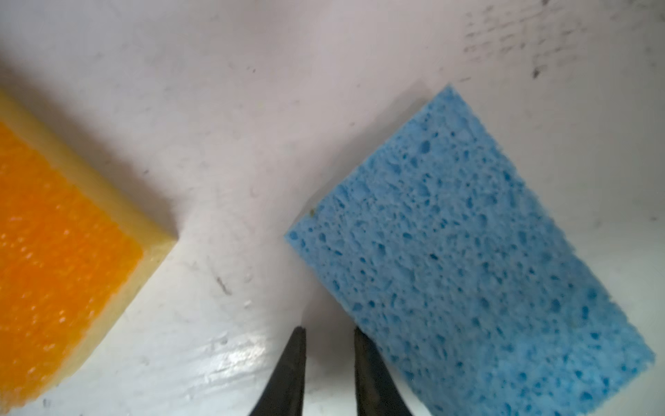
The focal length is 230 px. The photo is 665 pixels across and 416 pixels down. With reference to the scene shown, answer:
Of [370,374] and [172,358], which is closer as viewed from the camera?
[370,374]

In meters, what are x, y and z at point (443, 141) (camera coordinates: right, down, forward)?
(0.037, -0.020, 0.078)

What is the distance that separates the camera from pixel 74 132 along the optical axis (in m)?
0.092

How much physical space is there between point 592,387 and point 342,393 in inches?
3.55

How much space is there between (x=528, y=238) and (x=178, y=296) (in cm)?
13.4

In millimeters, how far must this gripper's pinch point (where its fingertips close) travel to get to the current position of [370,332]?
19

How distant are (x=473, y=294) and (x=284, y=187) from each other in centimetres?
7.9

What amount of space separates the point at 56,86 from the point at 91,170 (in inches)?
1.30

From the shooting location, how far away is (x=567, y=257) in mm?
81

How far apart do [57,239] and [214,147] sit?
0.056 meters

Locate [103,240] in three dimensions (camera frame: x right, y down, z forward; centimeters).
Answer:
(-7.6, 1.1, 7.7)

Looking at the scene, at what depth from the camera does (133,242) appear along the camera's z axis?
0.265ft

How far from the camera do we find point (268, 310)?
0.097 meters

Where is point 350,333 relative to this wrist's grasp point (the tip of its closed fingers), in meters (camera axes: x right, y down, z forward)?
(0.009, 0.000, 0.004)

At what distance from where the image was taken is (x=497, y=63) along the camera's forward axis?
0.091 m

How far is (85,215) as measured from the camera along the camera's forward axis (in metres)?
0.078

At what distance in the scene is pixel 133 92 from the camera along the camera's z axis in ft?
0.298

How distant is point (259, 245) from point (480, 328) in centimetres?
8.7

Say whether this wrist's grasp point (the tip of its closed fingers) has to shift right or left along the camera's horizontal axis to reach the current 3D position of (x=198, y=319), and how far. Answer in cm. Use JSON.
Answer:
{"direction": "left", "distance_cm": 5.4}

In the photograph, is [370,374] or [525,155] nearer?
[370,374]

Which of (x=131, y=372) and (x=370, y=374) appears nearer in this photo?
(x=370, y=374)

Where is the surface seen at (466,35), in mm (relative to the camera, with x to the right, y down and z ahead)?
(52, -61, 91)

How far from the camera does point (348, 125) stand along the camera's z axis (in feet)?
0.302

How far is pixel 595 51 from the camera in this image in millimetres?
91

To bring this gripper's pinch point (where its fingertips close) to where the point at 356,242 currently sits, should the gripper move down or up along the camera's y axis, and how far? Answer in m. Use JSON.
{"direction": "up", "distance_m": 0.038}
